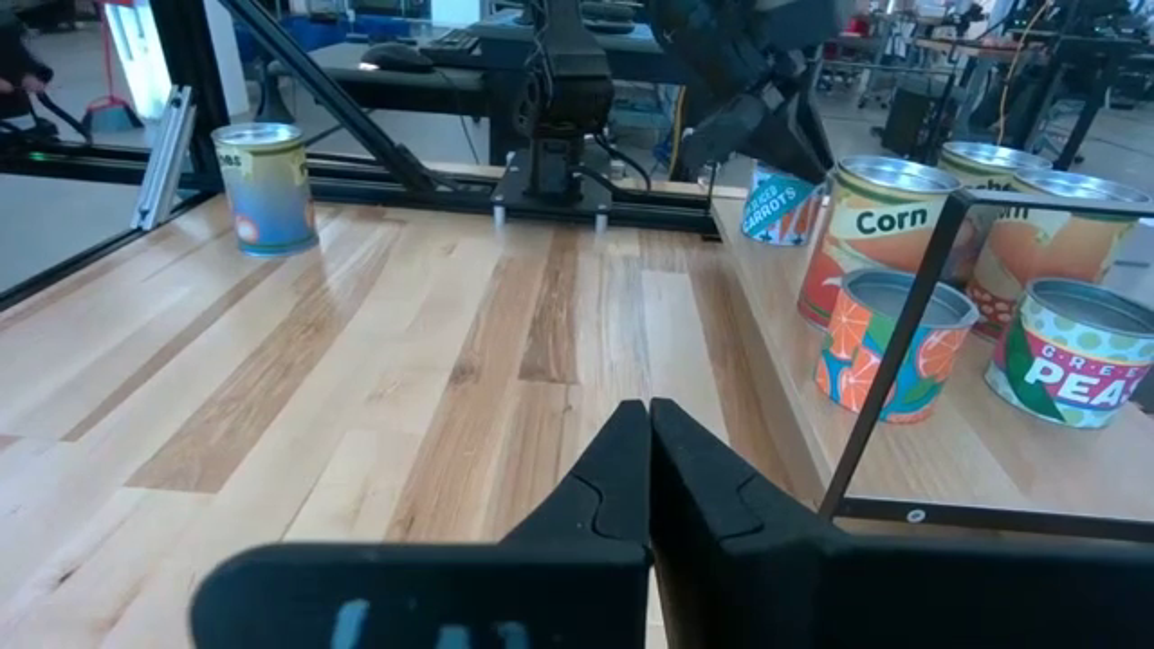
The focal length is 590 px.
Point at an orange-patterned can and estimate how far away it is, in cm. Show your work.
Position in the image: (888, 199)
Opposite edges: (818, 325), (906, 161)
Span in pixels = √((906 - 818)² + (325 - 161)²) = 186 px
Actual span ≈ 11.7 cm
Depth = focal length · actual span / span in pixels = 590 · 11.7 / 186 = 37.1 cm
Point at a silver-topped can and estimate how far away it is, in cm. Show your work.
Position in the image: (258, 146)
Opposite edges: (254, 123), (283, 255)
Span in pixels = √((283 - 254)² + (255 - 123)²) = 135 px
Actual span ≈ 11.4 cm
Depth = focal length · actual span / span in pixels = 590 · 11.4 / 135 = 49.8 cm
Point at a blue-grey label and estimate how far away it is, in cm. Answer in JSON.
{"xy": [779, 195], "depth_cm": 49.3}
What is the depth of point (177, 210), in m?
0.59
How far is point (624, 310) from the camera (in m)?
0.48
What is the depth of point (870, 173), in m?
0.36
